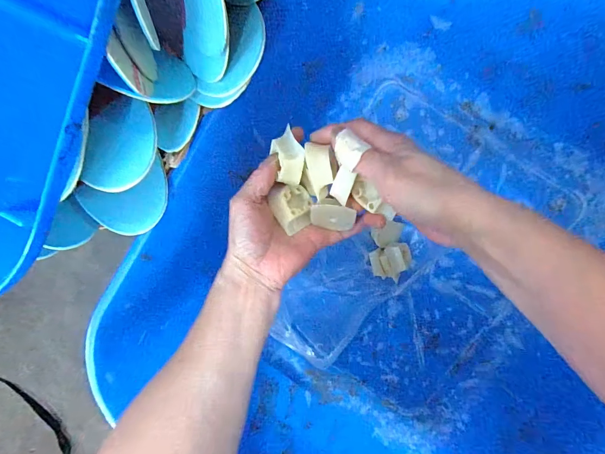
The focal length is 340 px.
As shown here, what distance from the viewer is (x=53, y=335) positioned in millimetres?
587

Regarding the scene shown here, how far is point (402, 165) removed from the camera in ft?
0.714

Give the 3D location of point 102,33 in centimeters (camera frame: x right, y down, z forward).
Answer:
(-11.0, -10.7, 18.5)

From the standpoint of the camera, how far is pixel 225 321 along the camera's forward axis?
0.825ft

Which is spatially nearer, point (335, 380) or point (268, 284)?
point (268, 284)

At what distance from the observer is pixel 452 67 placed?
0.392 meters

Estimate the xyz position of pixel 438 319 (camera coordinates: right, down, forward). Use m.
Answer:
(0.183, 0.124, 0.455)

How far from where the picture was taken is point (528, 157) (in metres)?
0.411

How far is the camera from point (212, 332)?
0.247 meters

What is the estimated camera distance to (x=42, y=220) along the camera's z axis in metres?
0.210

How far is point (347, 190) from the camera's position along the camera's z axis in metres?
0.263

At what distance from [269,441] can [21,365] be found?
46.2 cm

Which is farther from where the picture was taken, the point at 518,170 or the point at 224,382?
the point at 518,170

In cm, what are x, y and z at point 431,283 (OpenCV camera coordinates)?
(17.0, 7.4, 44.5)

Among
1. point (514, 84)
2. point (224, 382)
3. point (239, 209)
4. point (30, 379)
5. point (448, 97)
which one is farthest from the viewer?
point (30, 379)

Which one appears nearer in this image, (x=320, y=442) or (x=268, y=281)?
(x=268, y=281)

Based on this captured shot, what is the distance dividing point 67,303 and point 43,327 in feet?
0.198

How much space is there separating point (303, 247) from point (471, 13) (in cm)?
28.9

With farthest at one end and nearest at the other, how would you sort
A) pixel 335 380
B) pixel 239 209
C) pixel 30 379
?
pixel 30 379 > pixel 335 380 > pixel 239 209

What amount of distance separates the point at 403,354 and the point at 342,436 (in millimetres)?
135

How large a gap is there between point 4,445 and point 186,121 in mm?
698

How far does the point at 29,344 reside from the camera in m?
0.571

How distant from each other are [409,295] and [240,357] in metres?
0.281
